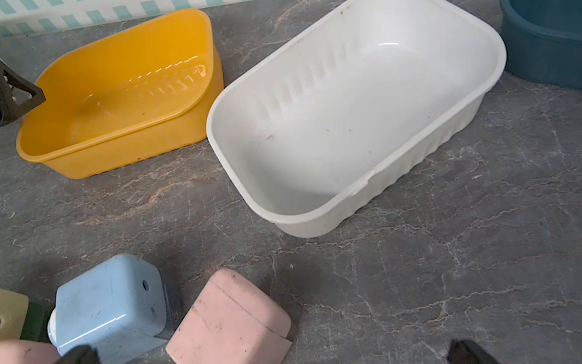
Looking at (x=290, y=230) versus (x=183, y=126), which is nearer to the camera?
(x=290, y=230)

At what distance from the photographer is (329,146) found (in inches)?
14.26

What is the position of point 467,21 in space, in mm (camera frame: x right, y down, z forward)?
(152, -130, 314)

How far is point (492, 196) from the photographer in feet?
1.00

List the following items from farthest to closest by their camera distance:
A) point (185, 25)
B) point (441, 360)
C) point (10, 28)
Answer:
point (10, 28) → point (185, 25) → point (441, 360)

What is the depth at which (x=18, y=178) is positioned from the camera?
1.493 ft

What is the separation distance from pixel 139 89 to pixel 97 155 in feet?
0.43

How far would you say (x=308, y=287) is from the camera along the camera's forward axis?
303mm

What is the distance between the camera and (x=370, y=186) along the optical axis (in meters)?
0.28

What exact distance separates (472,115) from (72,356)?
13.08 inches

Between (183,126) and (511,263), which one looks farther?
(183,126)

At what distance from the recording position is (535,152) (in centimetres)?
31.3

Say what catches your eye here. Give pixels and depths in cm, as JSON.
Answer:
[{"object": "pink sharpener", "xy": [228, 337], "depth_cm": 22.2}]

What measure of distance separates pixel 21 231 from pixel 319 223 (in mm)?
372

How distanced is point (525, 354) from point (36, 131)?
1.716 feet

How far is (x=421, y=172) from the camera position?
0.33 m

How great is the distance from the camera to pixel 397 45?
39.5 centimetres

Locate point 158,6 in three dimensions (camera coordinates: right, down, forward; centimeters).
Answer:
(-22.9, -28.2, 58.8)
